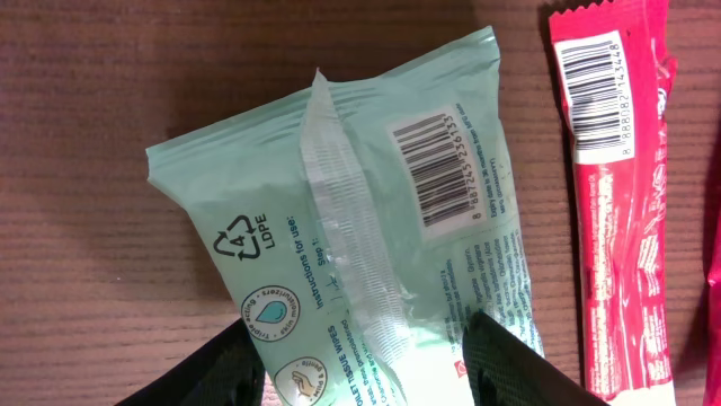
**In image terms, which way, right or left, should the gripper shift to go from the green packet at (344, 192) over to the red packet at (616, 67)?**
Right.

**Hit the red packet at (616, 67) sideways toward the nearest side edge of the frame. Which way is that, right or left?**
Right.

